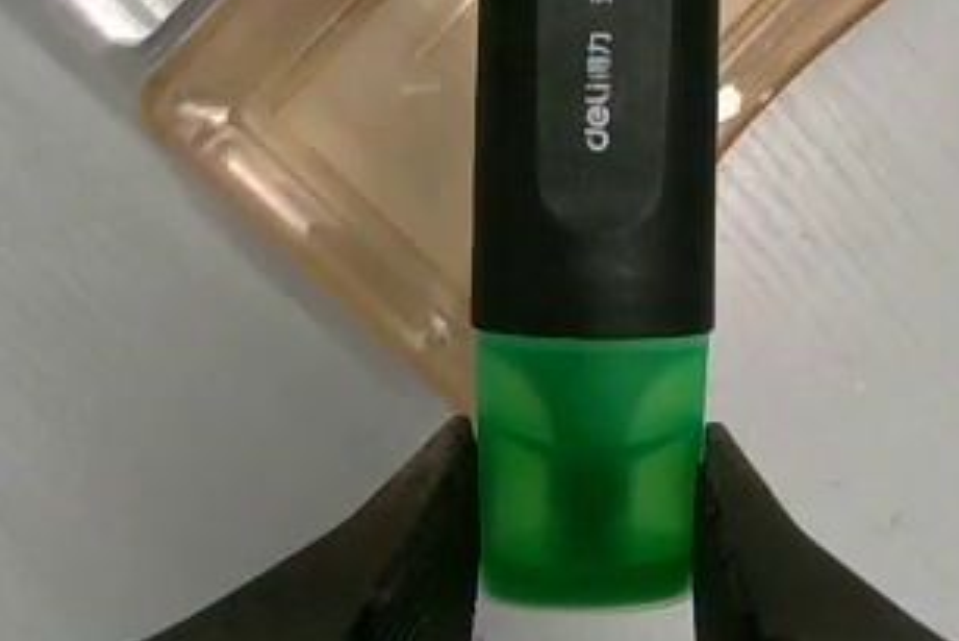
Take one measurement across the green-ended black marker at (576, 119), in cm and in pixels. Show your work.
Actual size ≈ 2.5 cm
Edge pixels: (479, 118), (713, 122)
Size in the image = √((713 - 479)² + (122 - 118)²) = 234 px
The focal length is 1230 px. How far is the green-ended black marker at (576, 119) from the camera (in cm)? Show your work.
Distance = focal length · actual size / size in the image = 1230 · 2.5 / 234 = 13.1 cm
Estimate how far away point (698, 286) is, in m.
0.13
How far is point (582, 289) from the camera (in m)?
0.13
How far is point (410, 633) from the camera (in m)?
0.10
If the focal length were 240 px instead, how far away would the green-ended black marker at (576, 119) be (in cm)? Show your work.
Distance = focal length · actual size / size in the image = 240 · 2.5 / 234 = 2.6 cm
